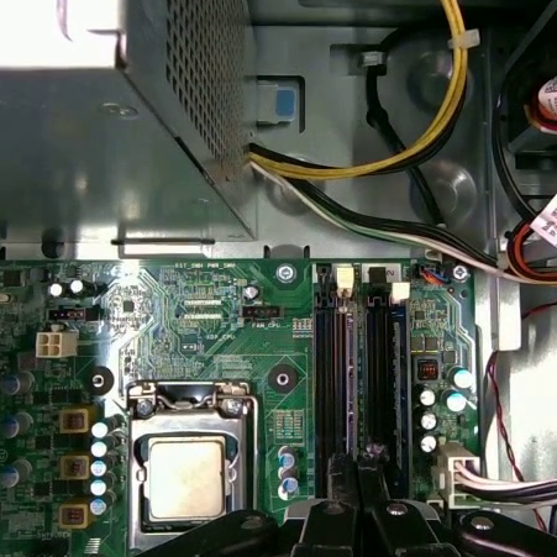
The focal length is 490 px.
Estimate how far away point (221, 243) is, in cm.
21.3
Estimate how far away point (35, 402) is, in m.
0.199
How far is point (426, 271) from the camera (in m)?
0.206
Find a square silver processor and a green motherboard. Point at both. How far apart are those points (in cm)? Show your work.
Square silver processor: pixel (185, 468), depth ≈ 19.4 cm
Green motherboard: pixel (87, 376), depth ≈ 20.0 cm
Gap across the image ≈ 5.5 cm
Depth gap = 20.0 − 19.4 = 0.6 cm
Total distance = √(gap across the image² + depth gap²) = √(5.5² + 0.6²) = 5.5 cm
